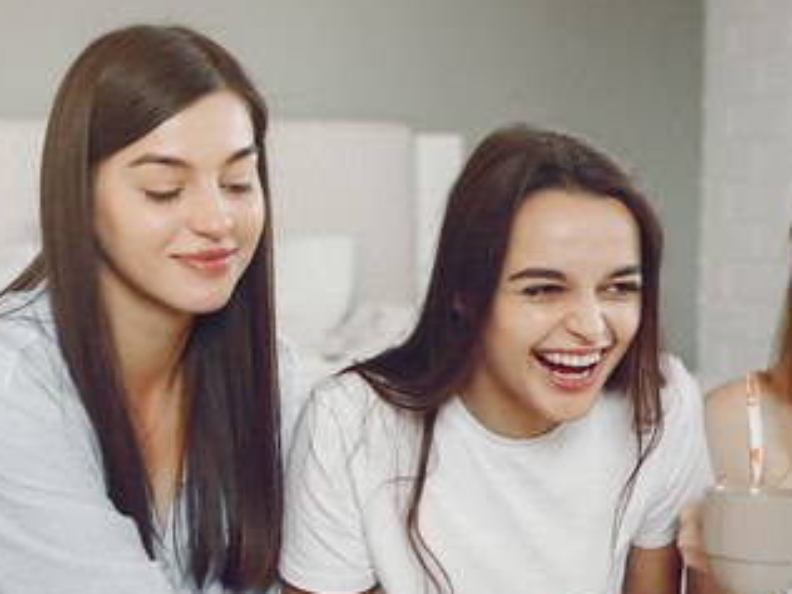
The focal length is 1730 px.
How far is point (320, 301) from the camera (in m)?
3.951
